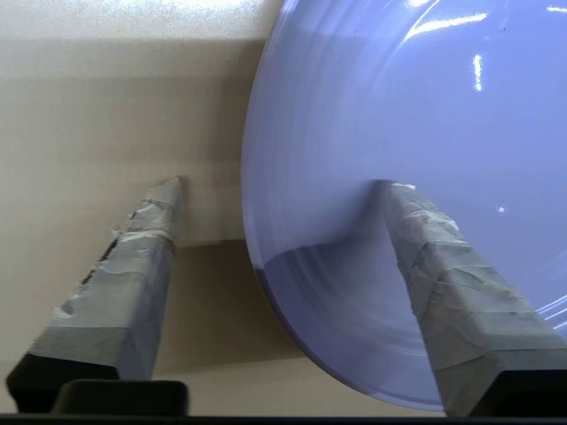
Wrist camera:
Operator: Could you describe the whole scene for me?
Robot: A glossy, round lilac plate rests on a pale beige surface and runs off the right side of the view. Two gripper fingers wrapped in worn grey tape reach in from the bottom, one over the plate and the other beside it. Shadows fall across the surface, and bright reflections shine on the plate.
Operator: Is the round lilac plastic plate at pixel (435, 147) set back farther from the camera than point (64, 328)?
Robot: Yes.
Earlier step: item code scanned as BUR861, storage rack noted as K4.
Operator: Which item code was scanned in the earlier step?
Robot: The item code scanned was BUR861.
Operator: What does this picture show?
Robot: It shows a gripper's two tape-wrapped fingers on either side of the rim of a shiny lilac plate on a beige surface.
